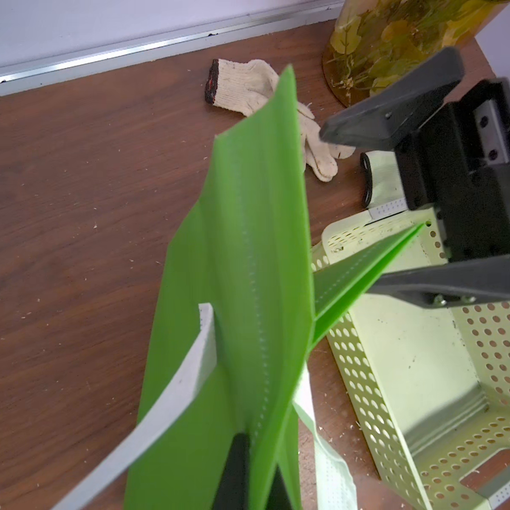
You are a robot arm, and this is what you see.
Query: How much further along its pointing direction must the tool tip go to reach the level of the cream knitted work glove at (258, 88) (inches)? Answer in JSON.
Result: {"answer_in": 15.3}
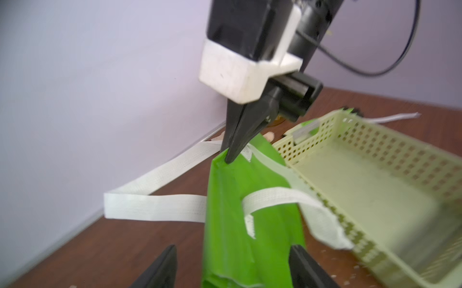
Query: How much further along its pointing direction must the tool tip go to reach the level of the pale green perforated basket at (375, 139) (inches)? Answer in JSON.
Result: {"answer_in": 10.4}
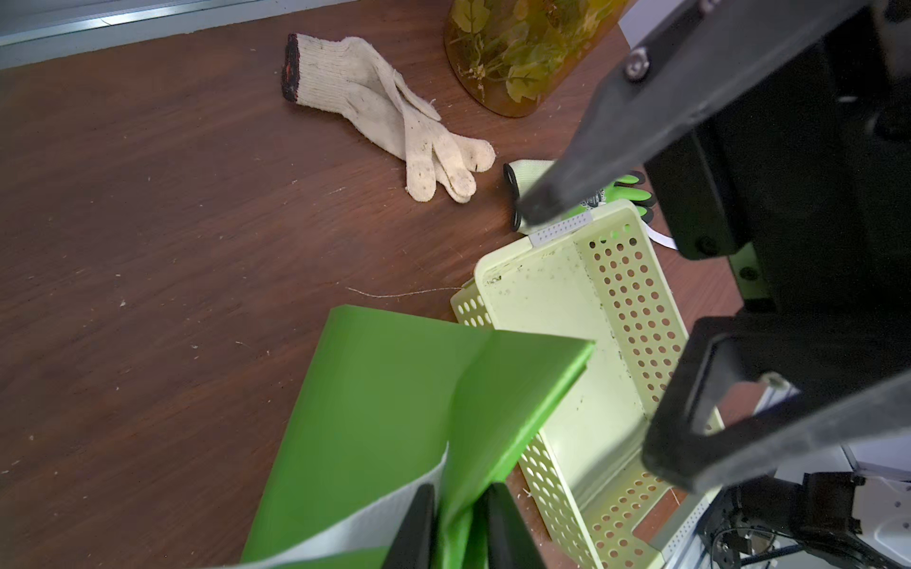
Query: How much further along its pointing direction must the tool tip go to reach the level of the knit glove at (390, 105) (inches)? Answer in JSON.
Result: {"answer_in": 12.0}
